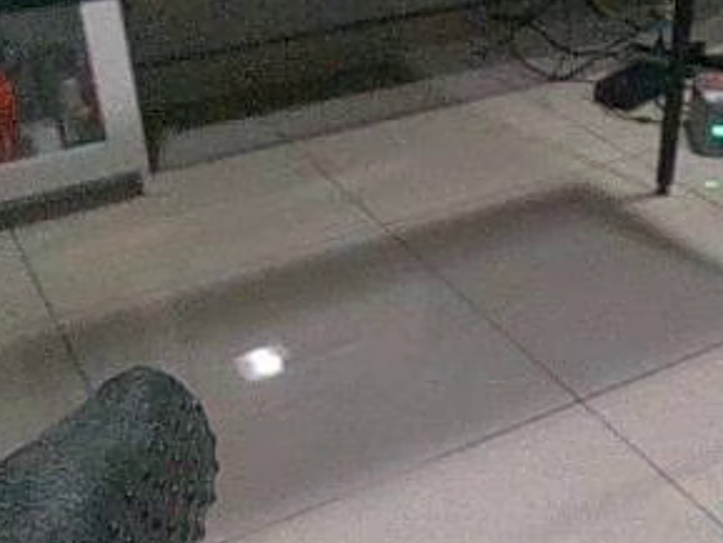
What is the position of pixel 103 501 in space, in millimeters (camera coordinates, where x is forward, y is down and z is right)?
(76, 17, -19)

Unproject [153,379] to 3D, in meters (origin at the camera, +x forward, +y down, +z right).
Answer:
(0.100, 0.010, -0.020)

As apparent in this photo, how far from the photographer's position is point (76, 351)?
1.412m

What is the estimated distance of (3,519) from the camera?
0.235 ft

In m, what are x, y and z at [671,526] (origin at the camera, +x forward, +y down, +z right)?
(1.105, 0.286, 0.348)

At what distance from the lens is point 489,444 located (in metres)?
1.233

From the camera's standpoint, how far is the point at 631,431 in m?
1.239

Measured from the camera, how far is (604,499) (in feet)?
3.752

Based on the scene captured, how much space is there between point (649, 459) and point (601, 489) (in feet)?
0.265

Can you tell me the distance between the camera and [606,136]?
190.6cm

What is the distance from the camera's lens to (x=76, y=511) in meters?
0.073

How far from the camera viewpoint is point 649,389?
4.269 feet

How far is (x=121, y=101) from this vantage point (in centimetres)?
168.8
